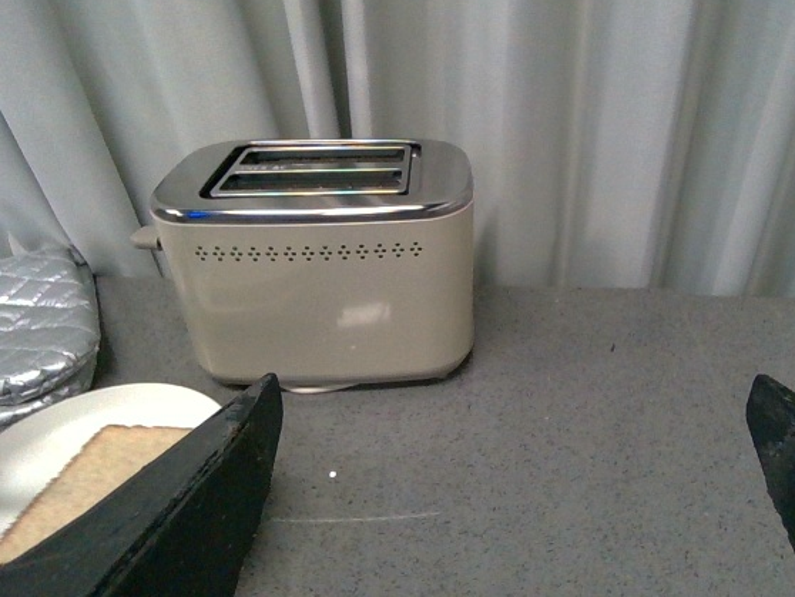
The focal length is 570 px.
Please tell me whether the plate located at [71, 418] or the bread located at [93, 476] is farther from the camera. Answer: the plate
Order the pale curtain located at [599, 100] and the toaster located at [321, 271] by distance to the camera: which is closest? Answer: the toaster
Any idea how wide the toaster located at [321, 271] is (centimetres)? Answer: 23.3 cm
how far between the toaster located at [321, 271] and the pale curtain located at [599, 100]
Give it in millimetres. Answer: 342 mm
